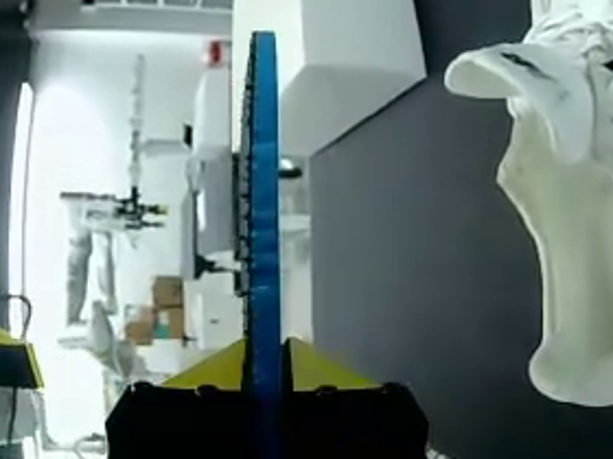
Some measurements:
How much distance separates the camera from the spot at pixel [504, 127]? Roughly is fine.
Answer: 36 cm
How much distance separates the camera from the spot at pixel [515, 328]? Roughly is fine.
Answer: 36 cm
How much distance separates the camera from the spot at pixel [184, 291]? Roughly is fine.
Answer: 413 cm
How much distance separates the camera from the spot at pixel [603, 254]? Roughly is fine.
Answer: 22 cm
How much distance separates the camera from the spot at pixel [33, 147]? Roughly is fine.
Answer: 412 cm
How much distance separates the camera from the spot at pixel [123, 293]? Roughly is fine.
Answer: 404 cm
